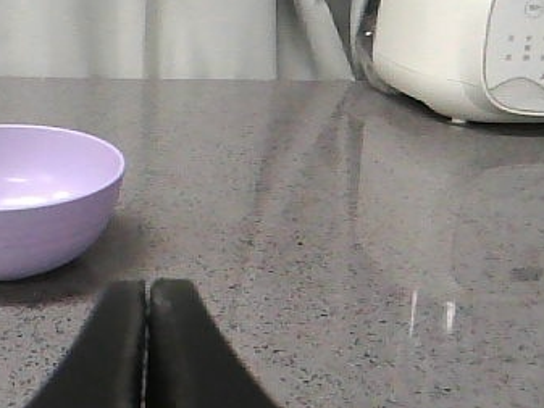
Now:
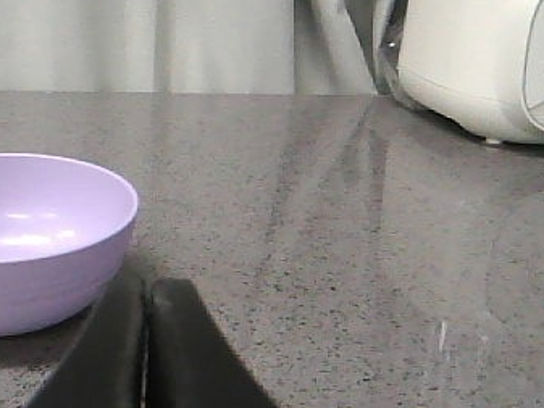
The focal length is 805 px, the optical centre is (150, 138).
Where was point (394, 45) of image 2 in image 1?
[370, 34]
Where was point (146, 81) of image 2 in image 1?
[135, 68]
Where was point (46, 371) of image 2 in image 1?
[43, 311]
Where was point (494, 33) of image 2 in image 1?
[457, 19]
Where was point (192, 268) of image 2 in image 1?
[175, 227]
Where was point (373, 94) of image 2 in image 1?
[350, 79]
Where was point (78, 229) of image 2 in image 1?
[71, 189]
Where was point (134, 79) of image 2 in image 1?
[124, 66]
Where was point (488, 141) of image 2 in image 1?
[453, 120]
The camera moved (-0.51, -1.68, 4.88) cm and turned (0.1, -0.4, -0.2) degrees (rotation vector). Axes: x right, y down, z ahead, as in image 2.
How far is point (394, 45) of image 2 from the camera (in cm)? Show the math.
In image 1: (370, 34)
Lens distortion: small
With the camera's turn undone = (370, 34) rotated by (-0.1, 0.4, 0.2) degrees = (376, 36)
Disparity in x = 376 − 394 = -18 px
Pixels from centre = 376 − 150 = 226 px
Depth = (focal length × move right − pixels from centre × move ahead) / disparity = (805 × (-0.51) − 226 × 4.88) / (-18) = (-410.55 − 1102.88) / (-18) = -1513.43 / (-18) = 84.1 cm
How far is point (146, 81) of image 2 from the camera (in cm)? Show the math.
In image 1: (135, 68)
Lens distortion: small
With the camera's turn undone = (135, 68) rotated by (-0.1, 0.4, 0.2) degrees = (141, 69)
Disparity in y = 69 − 81 = -12 px
Pixels from centre = 69 − 138 = -69 px
Depth = (focal length × move down − pixels from centre × move ahead) / disparity = (805 × (-1.68) − (-69) × 4.88) / (-12) = (-1352.4 − (-336.72)) / (-12) = -1015.68 / (-12) = 84.6 cm
